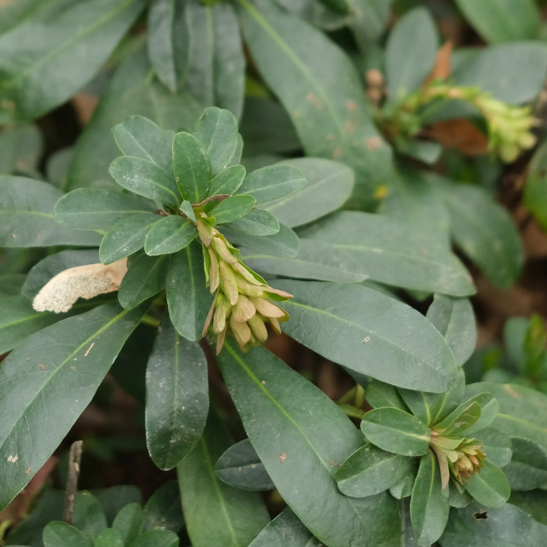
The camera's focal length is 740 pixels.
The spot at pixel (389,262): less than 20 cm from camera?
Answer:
No.
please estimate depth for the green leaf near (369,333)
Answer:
~24.7 cm.
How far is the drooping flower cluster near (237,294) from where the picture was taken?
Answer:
~22.1 cm.
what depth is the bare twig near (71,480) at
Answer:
~25.3 cm.
